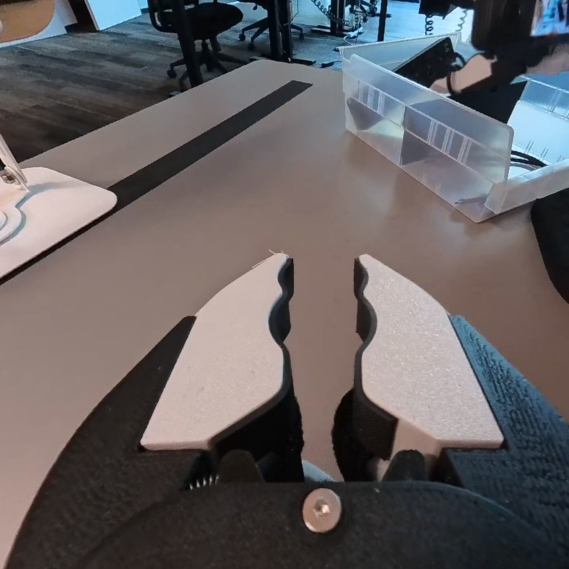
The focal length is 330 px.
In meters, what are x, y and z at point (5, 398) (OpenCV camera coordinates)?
(-0.179, 0.074, 0.242)

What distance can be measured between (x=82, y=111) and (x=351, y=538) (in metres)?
3.060

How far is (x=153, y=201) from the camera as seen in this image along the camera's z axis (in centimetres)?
38.8

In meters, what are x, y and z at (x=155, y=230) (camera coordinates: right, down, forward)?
(-0.126, -0.055, 0.351)

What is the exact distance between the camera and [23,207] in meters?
0.388

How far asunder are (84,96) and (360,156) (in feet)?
9.893

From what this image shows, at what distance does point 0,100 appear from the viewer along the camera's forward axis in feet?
8.801

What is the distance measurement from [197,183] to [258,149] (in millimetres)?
107

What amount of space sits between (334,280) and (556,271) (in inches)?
7.63

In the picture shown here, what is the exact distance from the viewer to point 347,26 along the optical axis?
3625mm

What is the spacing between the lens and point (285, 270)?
0.382 ft

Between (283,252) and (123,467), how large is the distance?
0.861ft

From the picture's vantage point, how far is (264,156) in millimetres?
444

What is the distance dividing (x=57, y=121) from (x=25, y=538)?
2948mm

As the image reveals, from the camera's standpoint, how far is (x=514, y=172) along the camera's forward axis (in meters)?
0.377

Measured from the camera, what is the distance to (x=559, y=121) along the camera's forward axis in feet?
1.217

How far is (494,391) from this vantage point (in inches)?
2.61

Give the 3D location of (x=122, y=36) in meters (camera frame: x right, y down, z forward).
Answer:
(-1.744, -2.743, 3.892)
